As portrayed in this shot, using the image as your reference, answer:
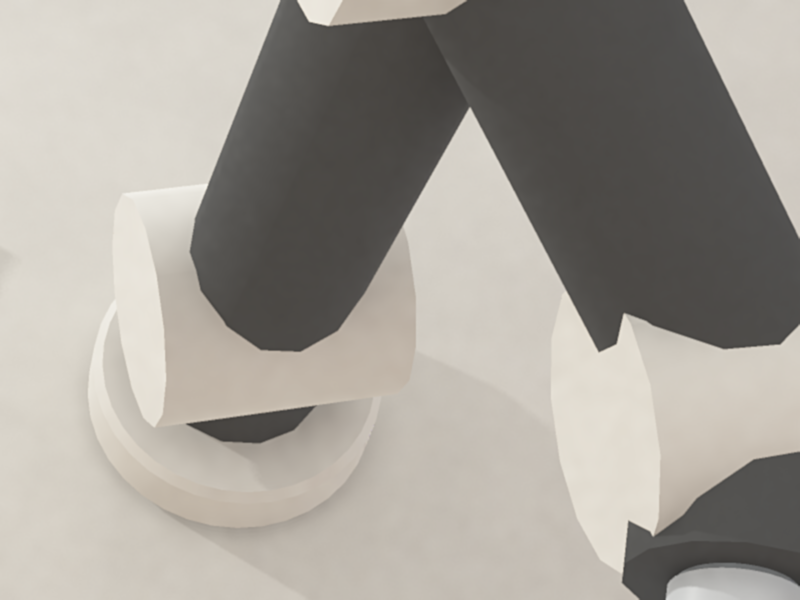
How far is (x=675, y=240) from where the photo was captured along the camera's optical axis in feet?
3.144

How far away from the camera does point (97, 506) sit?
1.364m

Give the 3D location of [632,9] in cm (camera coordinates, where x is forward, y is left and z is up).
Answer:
(93.7, -7.6, 9.4)

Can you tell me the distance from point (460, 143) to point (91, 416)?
0.258m

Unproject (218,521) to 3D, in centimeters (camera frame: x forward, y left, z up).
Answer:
(136.1, 8.6, -10.5)

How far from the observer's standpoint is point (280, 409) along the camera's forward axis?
51.60 inches

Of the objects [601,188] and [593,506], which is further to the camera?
[593,506]

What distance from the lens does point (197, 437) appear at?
4.435 ft

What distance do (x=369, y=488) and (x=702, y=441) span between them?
44.8cm

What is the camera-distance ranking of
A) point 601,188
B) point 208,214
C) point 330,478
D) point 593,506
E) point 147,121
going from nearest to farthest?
point 601,188
point 593,506
point 208,214
point 330,478
point 147,121

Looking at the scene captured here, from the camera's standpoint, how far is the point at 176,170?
146.3 centimetres

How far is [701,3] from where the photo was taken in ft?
5.178

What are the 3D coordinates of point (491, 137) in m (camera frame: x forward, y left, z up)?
(0.970, -0.031, 0.055)

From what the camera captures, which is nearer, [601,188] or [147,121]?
[601,188]

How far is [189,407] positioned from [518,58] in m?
0.386

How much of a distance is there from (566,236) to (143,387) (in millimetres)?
385

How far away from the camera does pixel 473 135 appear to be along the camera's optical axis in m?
1.507

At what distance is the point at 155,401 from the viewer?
50.62 inches

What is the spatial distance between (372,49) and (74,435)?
1.418 feet

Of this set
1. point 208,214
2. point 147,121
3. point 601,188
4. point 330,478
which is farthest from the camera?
point 147,121

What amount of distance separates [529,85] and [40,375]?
51.3cm

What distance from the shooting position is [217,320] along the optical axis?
4.114 ft
